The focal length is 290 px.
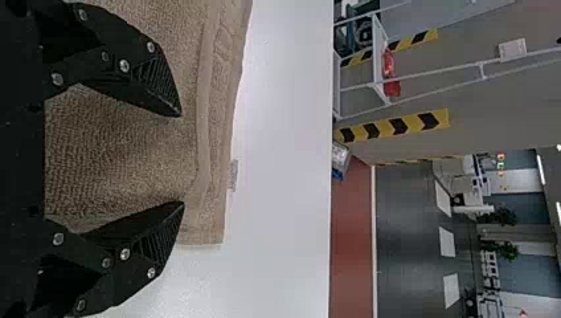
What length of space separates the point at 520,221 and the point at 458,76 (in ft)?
41.520

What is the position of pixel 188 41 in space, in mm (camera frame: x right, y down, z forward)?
(-74, -89, 219)

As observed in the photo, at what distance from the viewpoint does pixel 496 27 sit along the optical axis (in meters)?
1.755

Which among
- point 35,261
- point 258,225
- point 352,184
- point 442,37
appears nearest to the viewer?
point 35,261

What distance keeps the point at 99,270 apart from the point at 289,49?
296 millimetres

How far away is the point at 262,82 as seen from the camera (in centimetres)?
29.4

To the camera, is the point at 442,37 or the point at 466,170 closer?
the point at 442,37

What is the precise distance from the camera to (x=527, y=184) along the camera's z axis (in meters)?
10.183

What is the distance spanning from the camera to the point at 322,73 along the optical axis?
40.3 centimetres

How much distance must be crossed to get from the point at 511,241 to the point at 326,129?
1434.5 cm

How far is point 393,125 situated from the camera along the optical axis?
6.530 feet

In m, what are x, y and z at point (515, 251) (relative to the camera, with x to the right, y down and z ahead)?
(8.988, 3.634, 11.092)

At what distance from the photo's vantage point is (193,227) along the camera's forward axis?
203 mm

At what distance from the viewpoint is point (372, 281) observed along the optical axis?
8.492 ft

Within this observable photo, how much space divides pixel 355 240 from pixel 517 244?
12.421 meters

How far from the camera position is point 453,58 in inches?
73.21
